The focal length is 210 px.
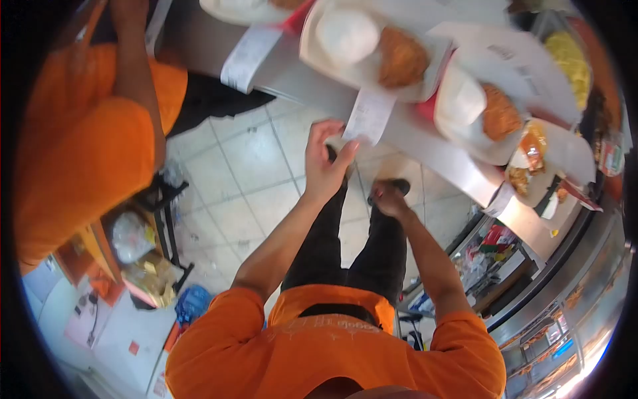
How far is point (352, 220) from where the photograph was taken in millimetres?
1380

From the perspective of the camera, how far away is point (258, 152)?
1178 millimetres

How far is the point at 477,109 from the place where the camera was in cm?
20.9

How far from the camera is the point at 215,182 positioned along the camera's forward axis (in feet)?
4.250

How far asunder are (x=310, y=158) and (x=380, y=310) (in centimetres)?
43.1

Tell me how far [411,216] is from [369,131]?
27.5 cm

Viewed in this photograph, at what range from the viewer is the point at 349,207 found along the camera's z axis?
1.336 m

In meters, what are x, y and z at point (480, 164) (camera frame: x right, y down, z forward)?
(0.290, -0.067, 0.299)

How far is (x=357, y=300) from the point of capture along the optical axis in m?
0.487

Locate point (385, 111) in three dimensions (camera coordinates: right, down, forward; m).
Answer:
(0.088, -0.132, 0.276)

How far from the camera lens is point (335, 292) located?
50.1cm

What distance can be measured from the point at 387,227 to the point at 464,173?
1.341 ft

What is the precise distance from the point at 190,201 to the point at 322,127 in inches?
61.17

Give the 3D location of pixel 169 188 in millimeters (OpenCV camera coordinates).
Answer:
(-1204, -91, 1226)

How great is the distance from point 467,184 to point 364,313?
1.187 feet

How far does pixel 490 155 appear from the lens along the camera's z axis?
0.932ft

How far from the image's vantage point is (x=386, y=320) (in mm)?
477
